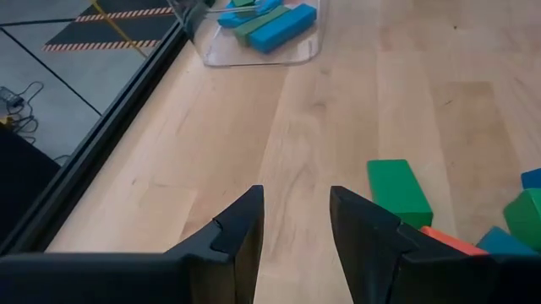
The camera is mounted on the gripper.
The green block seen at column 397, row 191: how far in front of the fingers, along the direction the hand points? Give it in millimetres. 62
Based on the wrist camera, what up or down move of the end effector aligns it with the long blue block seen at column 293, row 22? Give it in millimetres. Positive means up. +93
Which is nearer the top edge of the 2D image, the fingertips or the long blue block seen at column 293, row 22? the long blue block seen at column 293, row 22
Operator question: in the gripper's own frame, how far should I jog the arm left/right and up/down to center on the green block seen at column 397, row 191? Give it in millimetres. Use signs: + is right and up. (+71, -27)
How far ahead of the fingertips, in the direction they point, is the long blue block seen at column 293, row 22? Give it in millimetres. 265
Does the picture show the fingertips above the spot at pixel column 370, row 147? no
